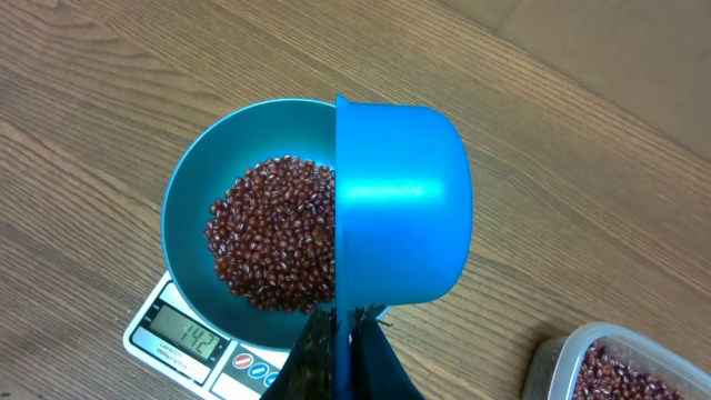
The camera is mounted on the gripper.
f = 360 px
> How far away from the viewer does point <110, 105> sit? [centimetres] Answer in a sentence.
Seen from the camera, point <110, 105> lies at a depth of 33.4 centimetres.
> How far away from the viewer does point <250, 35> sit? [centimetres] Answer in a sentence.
Seen from the camera, point <250, 35> lies at a depth of 37.9 centimetres.
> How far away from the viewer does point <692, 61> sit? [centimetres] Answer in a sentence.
Seen from the camera, point <692, 61> lies at a depth of 35.8 centimetres.
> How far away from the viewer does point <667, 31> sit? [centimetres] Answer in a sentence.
Seen from the camera, point <667, 31> lies at a depth of 34.6 centimetres.
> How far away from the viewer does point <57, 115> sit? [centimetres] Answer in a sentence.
Seen from the camera, point <57, 115> lies at a depth of 32.4 centimetres.
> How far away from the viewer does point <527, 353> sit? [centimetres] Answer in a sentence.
Seen from the camera, point <527, 353> lies at a depth of 34.0 centimetres.
